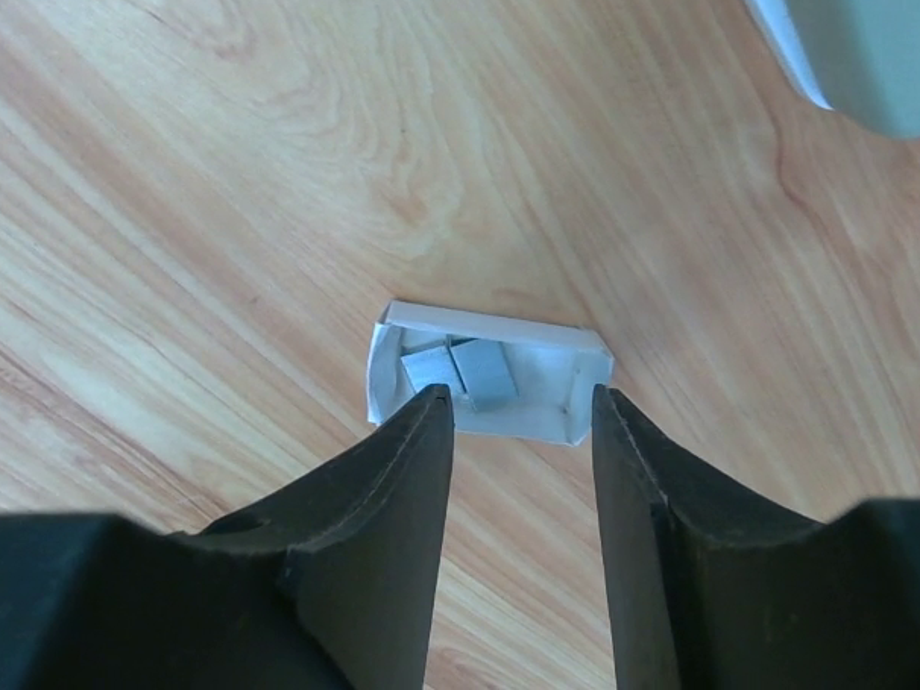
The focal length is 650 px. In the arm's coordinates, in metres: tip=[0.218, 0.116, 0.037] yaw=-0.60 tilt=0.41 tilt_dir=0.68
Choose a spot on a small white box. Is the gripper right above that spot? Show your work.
Small white box: pixel (559, 355)
Where the gripper would land: (491, 359)
Offset right in the image ≈ 0.018 m
Offset up in the image ≈ -0.002 m
Image right, in the arm's axes = (cos(yaw), sin(yaw)) = (cos(-0.60), sin(-0.60)) = (0.825, -0.565)
Image up, in the arm's axes = (-sin(yaw), cos(yaw)) = (0.565, 0.825)
Move = offset right × image right + offset up × image up = 0.018 × (0.825, -0.565) + (-0.002) × (0.565, 0.825) = (0.014, -0.012) m
Goal = tip + move = (0.218, 0.116) + (0.014, -0.012) = (0.232, 0.104) m
Length of the move = √(0.014² + (-0.012)²) = 0.018 m
Lined up (within 0.02 m)? 0.018 < 0.02, so yes
